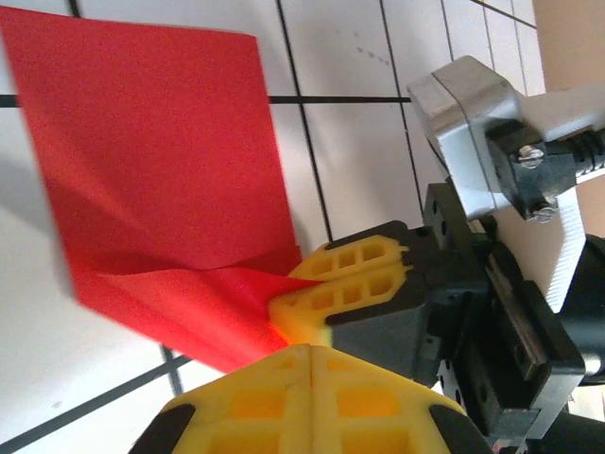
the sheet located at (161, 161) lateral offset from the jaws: 5.6cm left
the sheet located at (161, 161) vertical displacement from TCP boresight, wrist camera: 3.2cm up
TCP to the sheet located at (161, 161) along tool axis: 7.2cm
